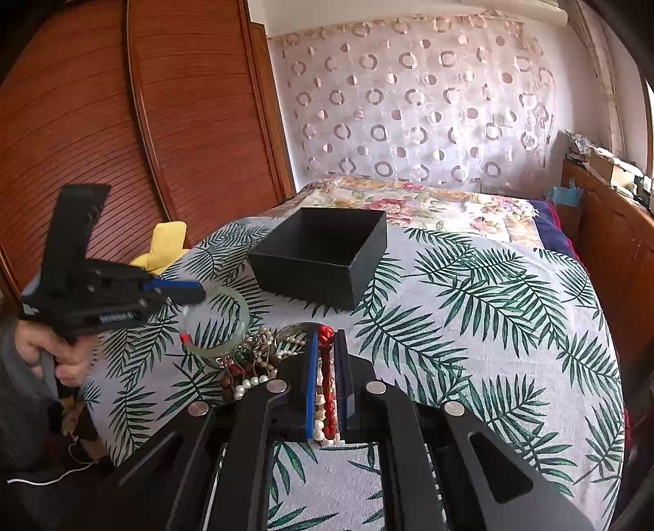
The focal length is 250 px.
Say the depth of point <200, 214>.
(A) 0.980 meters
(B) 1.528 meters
A
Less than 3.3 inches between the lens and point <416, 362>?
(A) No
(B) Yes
A
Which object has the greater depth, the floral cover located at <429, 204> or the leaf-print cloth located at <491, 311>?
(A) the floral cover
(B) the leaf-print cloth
A
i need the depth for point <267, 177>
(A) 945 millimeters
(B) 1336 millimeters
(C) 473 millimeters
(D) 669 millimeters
B
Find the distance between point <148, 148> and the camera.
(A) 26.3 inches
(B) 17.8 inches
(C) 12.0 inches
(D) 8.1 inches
A
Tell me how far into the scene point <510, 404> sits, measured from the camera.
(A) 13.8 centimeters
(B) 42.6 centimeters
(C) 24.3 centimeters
A
